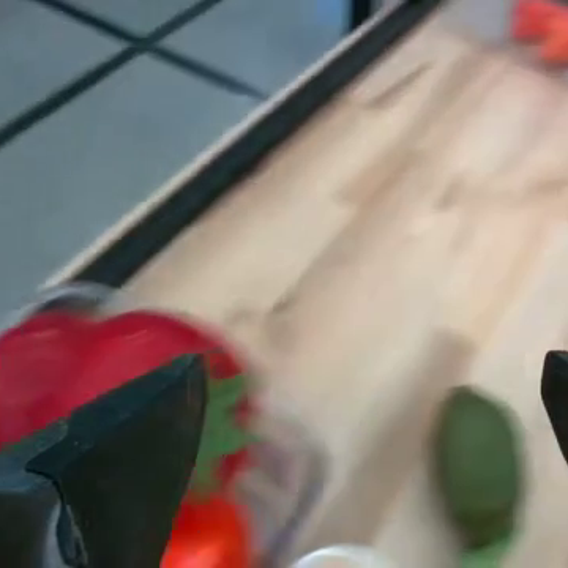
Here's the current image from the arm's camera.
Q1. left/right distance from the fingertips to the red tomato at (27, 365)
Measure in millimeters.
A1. Left: 124 millimeters

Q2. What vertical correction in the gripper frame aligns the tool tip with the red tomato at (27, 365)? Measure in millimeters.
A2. Down: 37 millimeters

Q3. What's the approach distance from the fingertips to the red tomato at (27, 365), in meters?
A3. 0.074 meters

